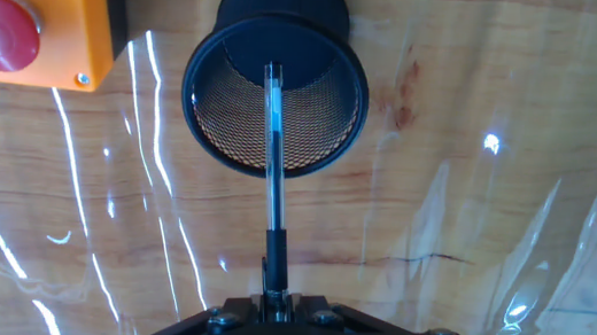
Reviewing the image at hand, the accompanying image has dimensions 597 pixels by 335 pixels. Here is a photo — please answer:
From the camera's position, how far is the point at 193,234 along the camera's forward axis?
1.393ft

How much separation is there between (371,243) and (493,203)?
0.318 ft

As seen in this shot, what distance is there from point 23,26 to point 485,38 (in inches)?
9.83

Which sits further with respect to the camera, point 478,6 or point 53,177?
point 53,177

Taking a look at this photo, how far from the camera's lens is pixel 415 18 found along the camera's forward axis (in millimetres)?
308

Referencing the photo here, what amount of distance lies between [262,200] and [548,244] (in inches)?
8.88

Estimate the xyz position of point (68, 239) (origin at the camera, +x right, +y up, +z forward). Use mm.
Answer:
(-194, -60, 435)

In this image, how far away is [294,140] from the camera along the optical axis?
287 millimetres

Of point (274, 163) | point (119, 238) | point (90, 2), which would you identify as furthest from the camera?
point (119, 238)

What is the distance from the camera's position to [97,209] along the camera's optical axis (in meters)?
0.41

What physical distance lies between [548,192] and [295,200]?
0.18 meters

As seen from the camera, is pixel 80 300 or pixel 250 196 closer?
pixel 250 196

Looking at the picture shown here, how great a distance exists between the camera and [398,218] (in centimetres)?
40.3

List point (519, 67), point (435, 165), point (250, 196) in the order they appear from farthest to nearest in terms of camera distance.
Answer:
point (250, 196)
point (435, 165)
point (519, 67)

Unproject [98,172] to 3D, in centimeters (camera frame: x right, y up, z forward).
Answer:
(-15.2, -0.4, 39.0)

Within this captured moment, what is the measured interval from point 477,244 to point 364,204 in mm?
98

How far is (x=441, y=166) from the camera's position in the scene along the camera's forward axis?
0.37 metres

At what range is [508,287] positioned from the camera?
44.3 centimetres

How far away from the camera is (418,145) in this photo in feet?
1.18

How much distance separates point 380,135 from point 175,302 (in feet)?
0.84

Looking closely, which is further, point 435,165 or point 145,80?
point 435,165

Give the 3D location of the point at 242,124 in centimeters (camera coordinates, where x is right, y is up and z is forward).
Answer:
(-3.2, 2.4, 29.2)

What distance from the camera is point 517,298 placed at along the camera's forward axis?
45.2cm
